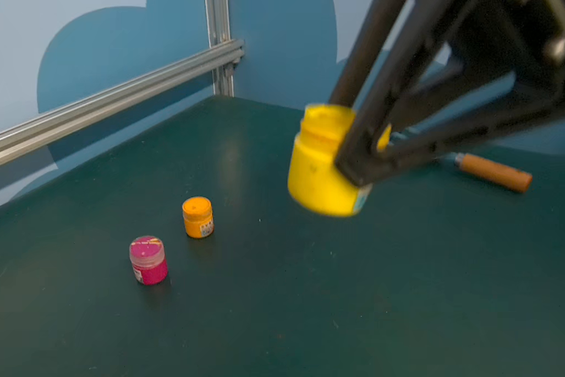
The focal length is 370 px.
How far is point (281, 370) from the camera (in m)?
0.291
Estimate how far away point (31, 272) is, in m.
0.384
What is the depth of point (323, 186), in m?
0.138
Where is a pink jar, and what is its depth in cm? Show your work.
Pixel: (147, 262)
Edge pixels: (143, 236), (152, 285)
Size in the image = √((152 − 143)² + (285 − 236)²) = 50 px
Real size ≈ 4.6 cm
Depth = focal length × real size ÷ size in the image = 370 × 4.6 ÷ 50 = 34.0 cm
